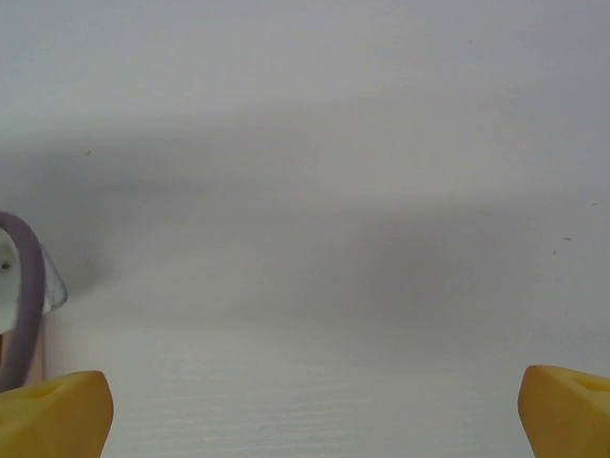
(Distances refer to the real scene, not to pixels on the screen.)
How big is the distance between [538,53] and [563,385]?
1.079 feet

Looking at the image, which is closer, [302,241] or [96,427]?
[96,427]

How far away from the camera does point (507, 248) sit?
10.22 inches

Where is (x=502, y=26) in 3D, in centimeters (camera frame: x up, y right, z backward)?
(16.9, 16.6, -34.1)

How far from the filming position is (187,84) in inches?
14.22

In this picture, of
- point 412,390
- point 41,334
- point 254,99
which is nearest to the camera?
point 412,390

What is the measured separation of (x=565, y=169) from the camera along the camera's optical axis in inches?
10.93

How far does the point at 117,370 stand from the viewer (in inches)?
10.24

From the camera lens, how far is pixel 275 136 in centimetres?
32.3

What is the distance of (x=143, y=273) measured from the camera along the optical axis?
0.288m

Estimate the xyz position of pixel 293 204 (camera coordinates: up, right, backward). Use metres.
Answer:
(0.018, -0.008, -0.295)

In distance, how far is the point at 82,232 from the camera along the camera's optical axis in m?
0.309

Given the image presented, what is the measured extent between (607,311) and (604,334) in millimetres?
14

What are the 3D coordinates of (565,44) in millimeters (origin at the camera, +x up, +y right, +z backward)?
(147, 208, -325)

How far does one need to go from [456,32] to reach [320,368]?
11.59 inches

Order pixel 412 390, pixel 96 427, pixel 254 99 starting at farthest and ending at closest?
pixel 254 99
pixel 412 390
pixel 96 427

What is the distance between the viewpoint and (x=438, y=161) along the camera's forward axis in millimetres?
294

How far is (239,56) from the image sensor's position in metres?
0.368

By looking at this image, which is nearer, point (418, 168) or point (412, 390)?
point (412, 390)

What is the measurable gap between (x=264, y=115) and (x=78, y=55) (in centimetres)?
21.2

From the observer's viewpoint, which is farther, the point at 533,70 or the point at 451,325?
the point at 533,70

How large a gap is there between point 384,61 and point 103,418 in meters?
0.328
